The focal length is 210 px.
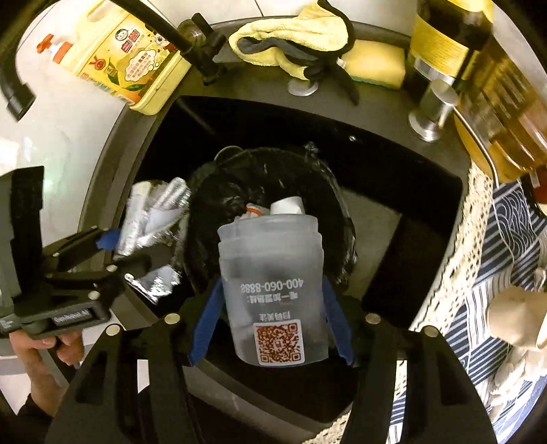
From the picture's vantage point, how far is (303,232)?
9.6 centimetres

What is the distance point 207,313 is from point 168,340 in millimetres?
23

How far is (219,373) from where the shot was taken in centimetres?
19.3

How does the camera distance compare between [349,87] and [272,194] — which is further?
[272,194]

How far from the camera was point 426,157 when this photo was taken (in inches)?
6.16

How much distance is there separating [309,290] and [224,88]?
27.1cm

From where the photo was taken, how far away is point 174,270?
0.501 ft

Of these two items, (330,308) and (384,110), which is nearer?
(330,308)

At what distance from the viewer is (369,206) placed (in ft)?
1.102

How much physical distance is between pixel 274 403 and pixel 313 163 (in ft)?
0.943

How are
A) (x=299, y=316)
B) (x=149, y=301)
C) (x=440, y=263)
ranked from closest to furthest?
1. (x=299, y=316)
2. (x=440, y=263)
3. (x=149, y=301)

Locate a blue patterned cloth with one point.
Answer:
(506, 246)

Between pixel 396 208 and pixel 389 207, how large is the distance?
0.017 metres

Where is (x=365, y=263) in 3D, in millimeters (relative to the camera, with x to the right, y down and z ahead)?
(155, 69, 329)

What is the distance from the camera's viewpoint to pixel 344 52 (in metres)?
0.156

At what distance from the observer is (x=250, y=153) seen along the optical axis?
10.96 inches

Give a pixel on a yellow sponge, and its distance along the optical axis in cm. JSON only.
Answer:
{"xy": [373, 67], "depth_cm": 15.8}

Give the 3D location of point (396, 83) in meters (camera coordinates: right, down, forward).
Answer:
(0.131, -0.149, 0.160)

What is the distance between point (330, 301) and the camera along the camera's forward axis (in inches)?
3.75

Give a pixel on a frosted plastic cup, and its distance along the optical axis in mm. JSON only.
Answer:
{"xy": [273, 283], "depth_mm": 85}

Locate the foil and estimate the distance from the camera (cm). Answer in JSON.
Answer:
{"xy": [149, 218], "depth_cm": 14.2}
